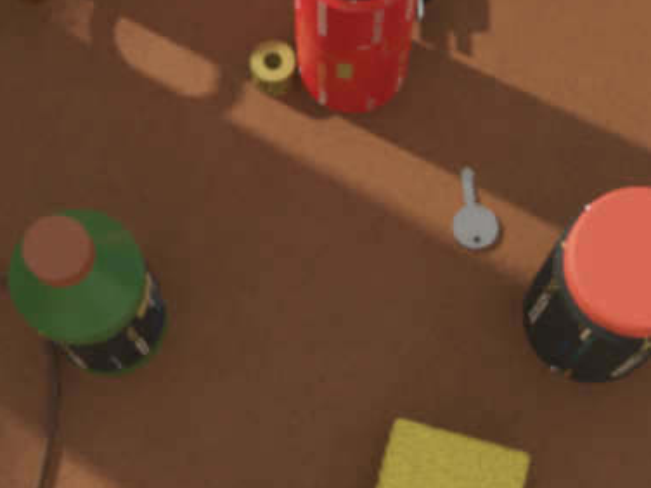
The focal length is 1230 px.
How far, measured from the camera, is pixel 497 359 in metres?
0.676

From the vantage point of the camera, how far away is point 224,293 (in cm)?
68.6

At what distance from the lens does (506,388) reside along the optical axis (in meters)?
0.671

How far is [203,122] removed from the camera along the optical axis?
0.715 metres

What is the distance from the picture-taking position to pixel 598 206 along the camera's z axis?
1.871 ft

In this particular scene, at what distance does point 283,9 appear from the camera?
0.736 m
